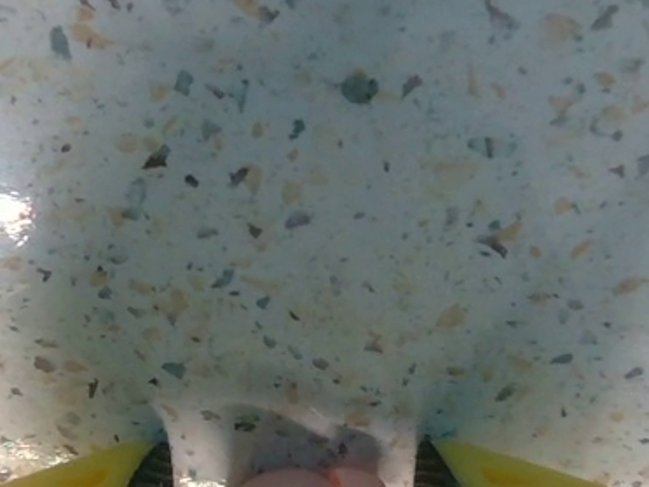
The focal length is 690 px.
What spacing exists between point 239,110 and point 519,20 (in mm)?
30

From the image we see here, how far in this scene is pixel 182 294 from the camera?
0.265ft

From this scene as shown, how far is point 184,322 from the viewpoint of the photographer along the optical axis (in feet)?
0.27

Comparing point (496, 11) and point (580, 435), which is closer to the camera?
point (496, 11)

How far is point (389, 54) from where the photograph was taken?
0.228 feet

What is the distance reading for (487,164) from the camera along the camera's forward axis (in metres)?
0.08

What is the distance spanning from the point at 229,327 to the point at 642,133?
52 millimetres

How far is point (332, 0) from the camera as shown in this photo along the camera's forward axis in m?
0.07

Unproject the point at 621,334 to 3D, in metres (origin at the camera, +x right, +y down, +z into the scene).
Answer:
(0.037, 0.011, 0.087)

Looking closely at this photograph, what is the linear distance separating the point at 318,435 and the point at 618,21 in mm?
61

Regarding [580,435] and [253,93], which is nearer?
[253,93]

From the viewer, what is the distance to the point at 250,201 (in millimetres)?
76

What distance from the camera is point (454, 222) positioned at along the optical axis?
0.258 feet

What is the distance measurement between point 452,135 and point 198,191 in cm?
2.8

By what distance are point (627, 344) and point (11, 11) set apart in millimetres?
81

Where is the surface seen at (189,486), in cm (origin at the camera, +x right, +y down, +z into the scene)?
(-1.9, 3.4, 9.5)

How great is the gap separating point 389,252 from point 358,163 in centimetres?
1.2

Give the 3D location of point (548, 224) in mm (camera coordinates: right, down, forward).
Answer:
(25, -2, 79)

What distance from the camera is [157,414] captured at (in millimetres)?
89

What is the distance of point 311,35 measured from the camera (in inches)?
2.68
